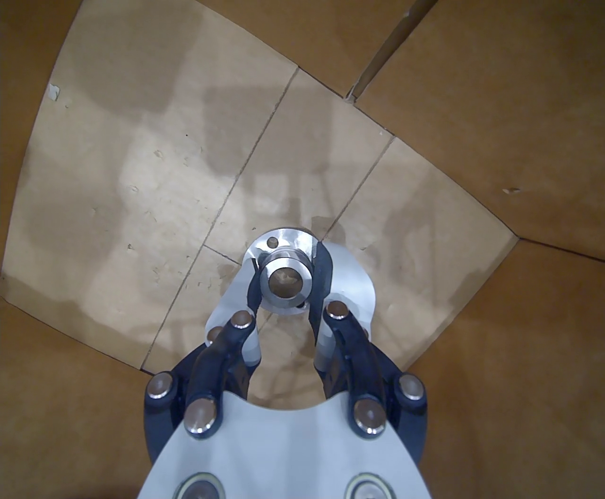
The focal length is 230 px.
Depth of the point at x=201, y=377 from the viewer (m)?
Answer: Roughly 0.066 meters.
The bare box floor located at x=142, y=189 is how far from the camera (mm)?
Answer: Roughly 136 millimeters.
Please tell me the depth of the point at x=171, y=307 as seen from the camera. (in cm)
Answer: Roughly 15.6 centimeters.
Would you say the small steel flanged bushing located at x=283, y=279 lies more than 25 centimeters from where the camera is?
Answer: Nope.
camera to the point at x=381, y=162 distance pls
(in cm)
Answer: Roughly 13.3 centimeters.
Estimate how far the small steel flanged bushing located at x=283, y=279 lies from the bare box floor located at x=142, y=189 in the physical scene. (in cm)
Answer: Roughly 10.2 centimeters.
